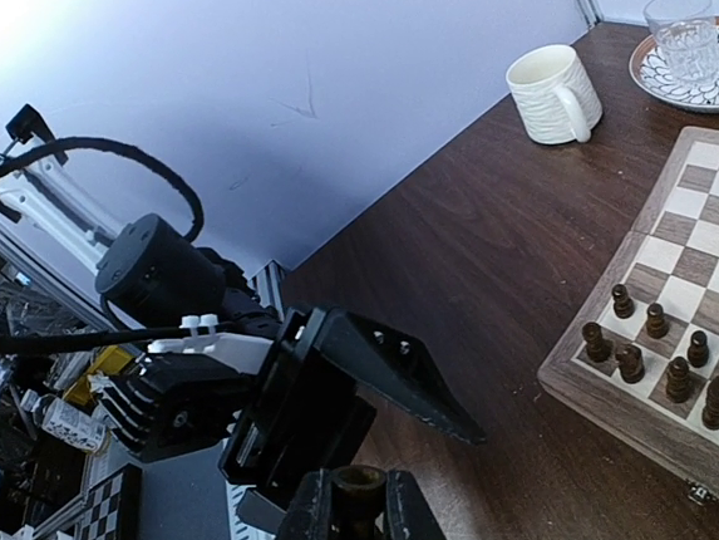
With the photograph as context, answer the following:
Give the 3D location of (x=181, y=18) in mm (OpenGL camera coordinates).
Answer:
(-241, 342, -475)

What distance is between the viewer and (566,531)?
0.710ft

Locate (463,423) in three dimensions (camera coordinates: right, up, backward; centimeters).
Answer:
(4.1, -6.0, -15.5)

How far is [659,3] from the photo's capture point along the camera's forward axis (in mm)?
331

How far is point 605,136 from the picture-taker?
40.8 centimetres

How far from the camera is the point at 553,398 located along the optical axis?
0.28m

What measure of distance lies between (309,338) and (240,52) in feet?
1.62

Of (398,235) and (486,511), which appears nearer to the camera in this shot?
(486,511)

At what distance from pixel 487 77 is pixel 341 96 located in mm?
243

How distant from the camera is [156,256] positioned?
8.00 inches

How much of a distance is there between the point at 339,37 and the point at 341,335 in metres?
0.51

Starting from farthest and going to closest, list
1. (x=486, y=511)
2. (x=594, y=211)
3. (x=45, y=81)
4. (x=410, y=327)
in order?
(x=45, y=81) > (x=410, y=327) > (x=594, y=211) > (x=486, y=511)

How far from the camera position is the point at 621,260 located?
0.29 metres

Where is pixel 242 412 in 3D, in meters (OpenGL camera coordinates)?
(-0.057, -0.070, -0.197)

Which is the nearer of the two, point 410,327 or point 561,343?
point 561,343

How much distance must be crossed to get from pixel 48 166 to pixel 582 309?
435mm

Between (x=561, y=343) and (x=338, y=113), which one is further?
(x=338, y=113)

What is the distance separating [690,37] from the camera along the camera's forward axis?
11.78 inches

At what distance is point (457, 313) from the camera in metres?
0.40

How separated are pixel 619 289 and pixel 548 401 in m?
0.10

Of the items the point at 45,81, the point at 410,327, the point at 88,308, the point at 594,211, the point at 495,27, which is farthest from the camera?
the point at 88,308

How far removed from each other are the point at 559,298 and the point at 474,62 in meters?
0.44

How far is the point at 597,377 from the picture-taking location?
0.816ft
